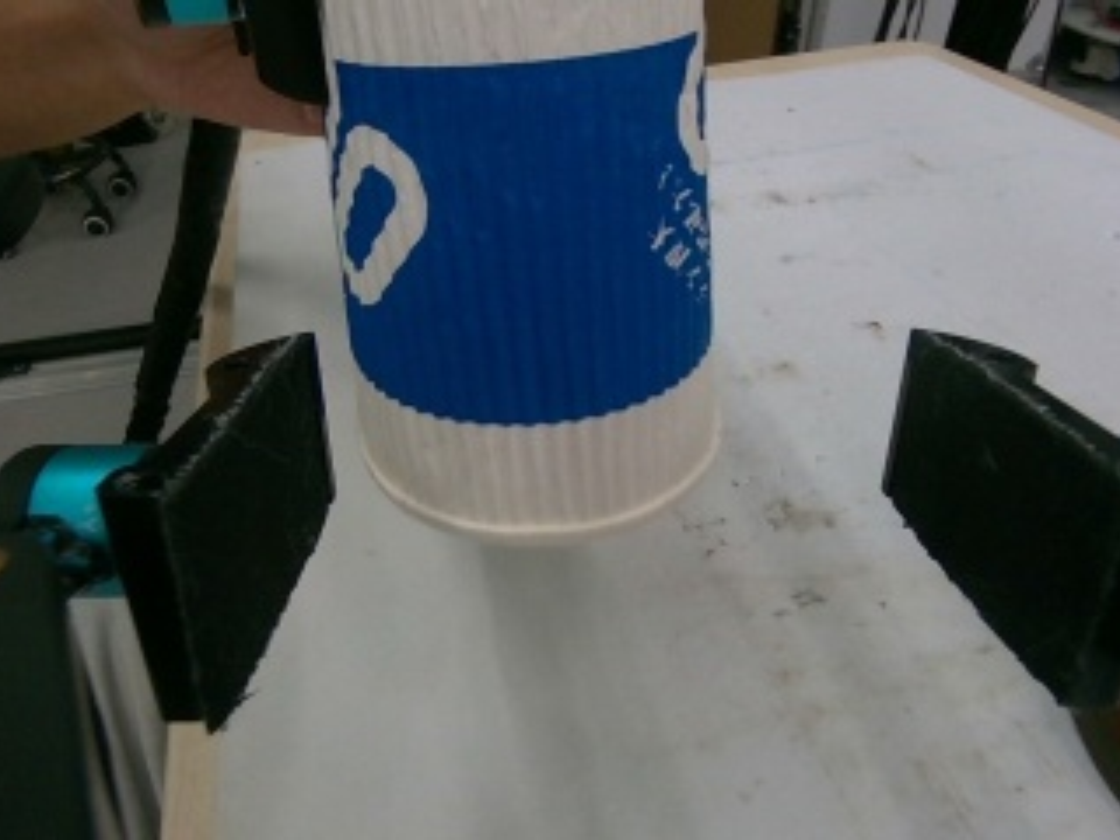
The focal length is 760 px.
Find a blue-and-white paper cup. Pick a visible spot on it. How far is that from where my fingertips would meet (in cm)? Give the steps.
Where the fingertips would meet: at (609, 477), depth ≈ 11.2 cm
Blue-and-white paper cup: at (516, 120), depth ≈ 9.9 cm
Ahead = object depth - fingertip depth = 9.9 - 11.2 = -1.3 cm
Right of the fingertips ≈ -1.3 cm
Down from the fingertips ≈ -4.7 cm
Distance = √(ahead² + right² + down²) = √((-1.3)² + (-1.3)² + (-4.7)²) = 5.0 cm
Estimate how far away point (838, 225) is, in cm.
37.8
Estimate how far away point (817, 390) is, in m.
0.283
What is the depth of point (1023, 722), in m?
0.185
